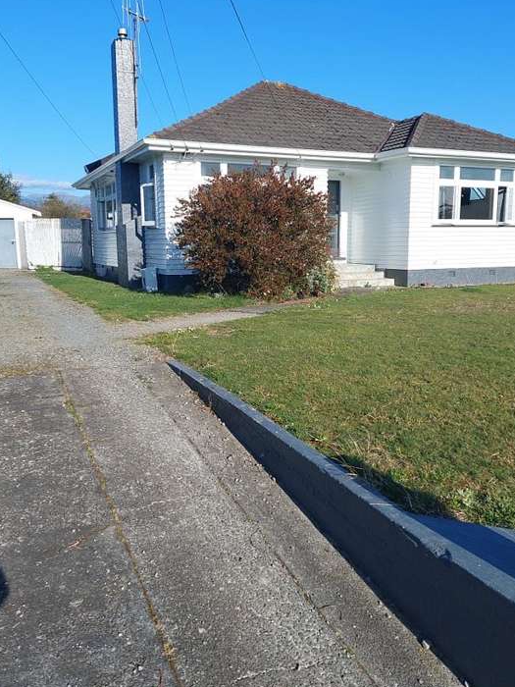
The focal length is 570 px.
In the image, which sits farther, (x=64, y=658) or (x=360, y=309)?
(x=360, y=309)

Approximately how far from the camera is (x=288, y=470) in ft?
12.6

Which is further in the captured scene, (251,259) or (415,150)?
(415,150)

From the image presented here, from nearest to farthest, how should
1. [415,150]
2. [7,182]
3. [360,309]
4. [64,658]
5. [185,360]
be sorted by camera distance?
[64,658] < [185,360] < [360,309] < [415,150] < [7,182]

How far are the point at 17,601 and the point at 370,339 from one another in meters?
5.28

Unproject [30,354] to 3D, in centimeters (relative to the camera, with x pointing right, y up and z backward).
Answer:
(-277, -14, -700)

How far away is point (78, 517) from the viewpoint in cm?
343

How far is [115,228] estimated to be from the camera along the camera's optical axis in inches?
694

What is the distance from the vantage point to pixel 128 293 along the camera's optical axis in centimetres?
1381

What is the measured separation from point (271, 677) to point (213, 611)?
458mm

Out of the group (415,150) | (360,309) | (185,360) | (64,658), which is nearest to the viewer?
(64,658)

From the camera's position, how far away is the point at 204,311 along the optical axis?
34.4 ft

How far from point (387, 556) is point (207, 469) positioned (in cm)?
162

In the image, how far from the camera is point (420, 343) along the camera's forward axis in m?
6.86

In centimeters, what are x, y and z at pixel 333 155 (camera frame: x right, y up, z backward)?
(190, 472, -1426)

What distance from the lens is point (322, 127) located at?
15275mm

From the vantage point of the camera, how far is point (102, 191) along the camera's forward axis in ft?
65.1

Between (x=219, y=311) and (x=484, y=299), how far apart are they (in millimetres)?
5193

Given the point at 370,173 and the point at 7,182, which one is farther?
the point at 7,182

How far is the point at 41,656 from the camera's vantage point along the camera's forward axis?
2393 mm

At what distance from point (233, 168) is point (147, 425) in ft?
33.4

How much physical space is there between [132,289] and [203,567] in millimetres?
12954

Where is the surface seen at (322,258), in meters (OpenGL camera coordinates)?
(1.37, 1.81, -12.14)
